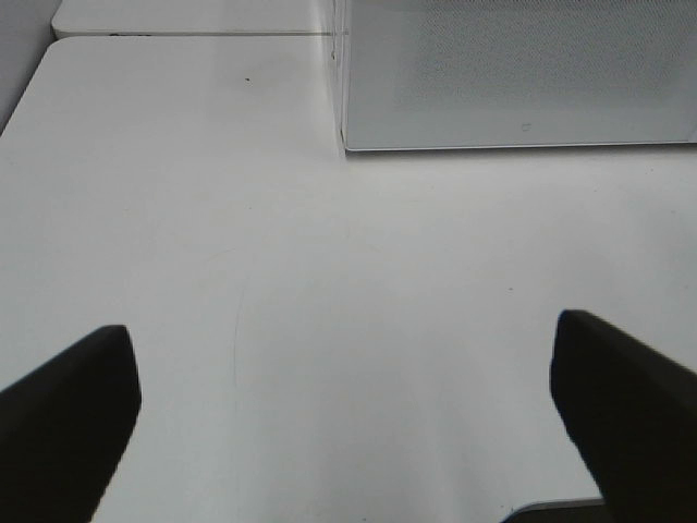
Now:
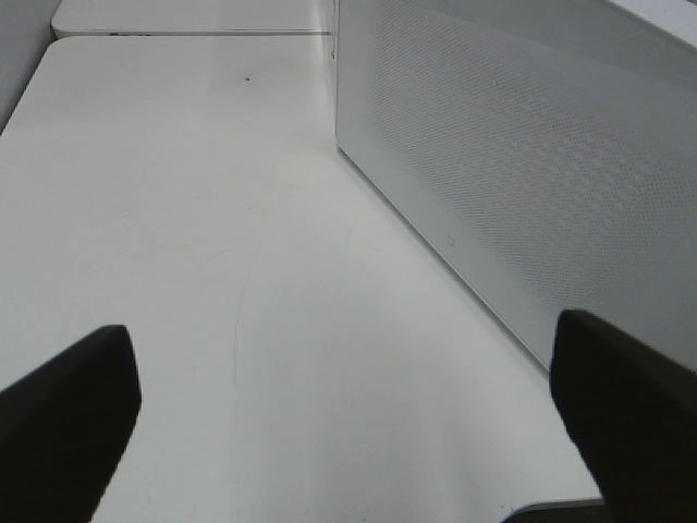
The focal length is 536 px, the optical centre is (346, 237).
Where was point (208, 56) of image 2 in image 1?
[208, 56]
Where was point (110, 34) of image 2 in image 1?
[110, 34]
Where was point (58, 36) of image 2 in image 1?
[58, 36]
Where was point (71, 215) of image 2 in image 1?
[71, 215]
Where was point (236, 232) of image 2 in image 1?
[237, 233]
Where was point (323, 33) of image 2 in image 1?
[323, 33]
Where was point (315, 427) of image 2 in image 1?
[316, 427]
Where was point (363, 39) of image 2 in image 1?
[363, 40]
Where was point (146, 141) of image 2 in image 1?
[146, 141]
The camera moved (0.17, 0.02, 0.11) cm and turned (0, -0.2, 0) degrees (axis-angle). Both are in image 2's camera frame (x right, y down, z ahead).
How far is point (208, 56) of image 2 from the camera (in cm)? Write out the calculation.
Match in image 1: (208, 56)
Lens distortion: small
Without the rotation = (208, 56) rotated by (0, 0.2, 0) degrees = (210, 56)
Disparity in x = 210 − 208 = 2 px, too small to triangulate
Estimated depth ≈ 67.2 cm
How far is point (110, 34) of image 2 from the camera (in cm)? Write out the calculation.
Match in image 1: (110, 34)
Lens distortion: small
Without the rotation = (110, 34) rotated by (0, 0.2, 0) degrees = (112, 34)
Disparity in x = 112 − 110 = 2 px, too small to triangulate
Estimated depth ≈ 70.2 cm
